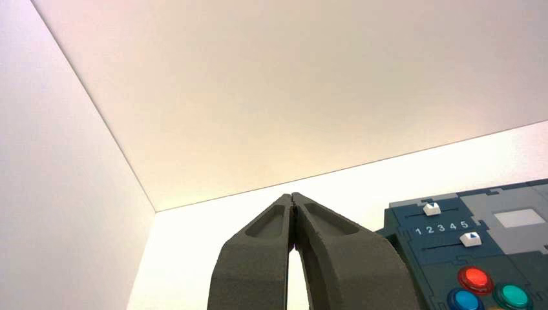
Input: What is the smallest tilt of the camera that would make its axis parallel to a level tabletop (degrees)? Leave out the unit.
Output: 35
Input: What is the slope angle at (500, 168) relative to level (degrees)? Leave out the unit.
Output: 0
